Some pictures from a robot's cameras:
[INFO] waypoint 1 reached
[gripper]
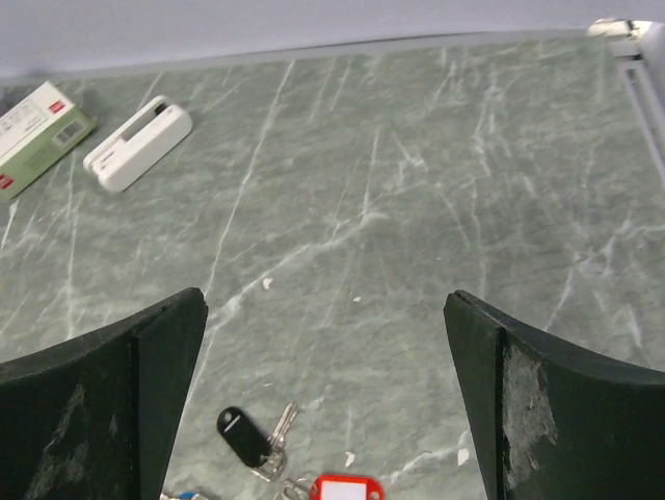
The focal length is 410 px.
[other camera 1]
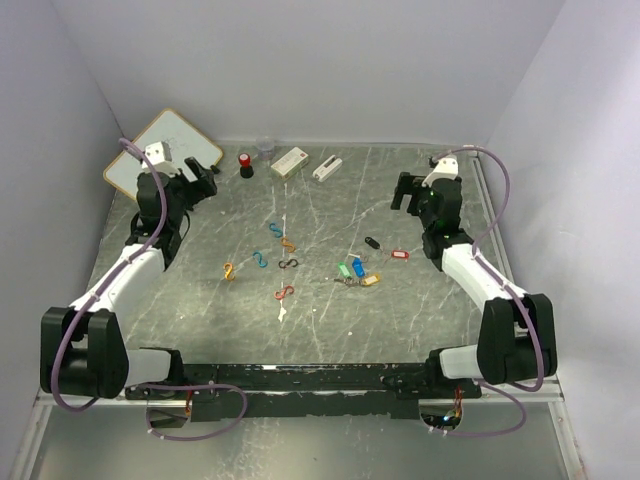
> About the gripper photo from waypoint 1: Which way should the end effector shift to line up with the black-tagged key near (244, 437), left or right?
I'd say left.
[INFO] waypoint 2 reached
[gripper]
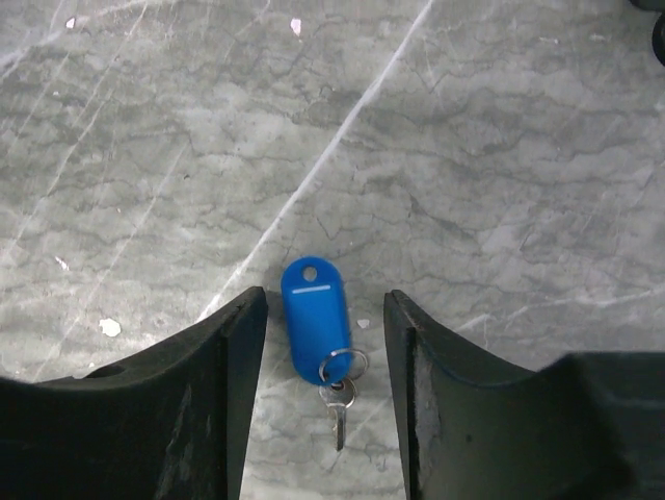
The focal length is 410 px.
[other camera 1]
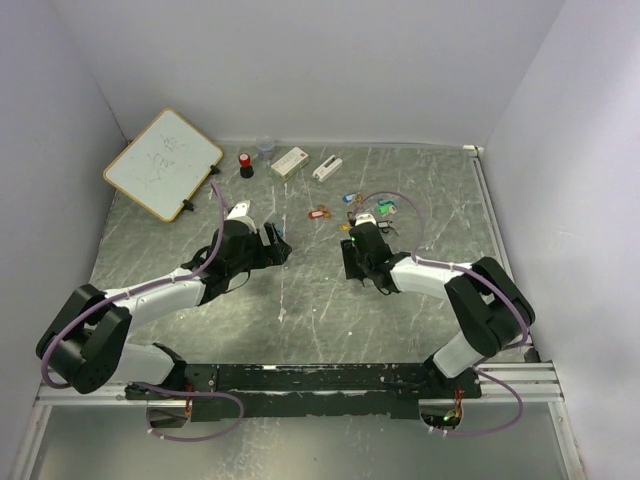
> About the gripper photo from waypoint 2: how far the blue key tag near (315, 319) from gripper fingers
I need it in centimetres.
The blue key tag near (315, 319) is 1.1 centimeters away.
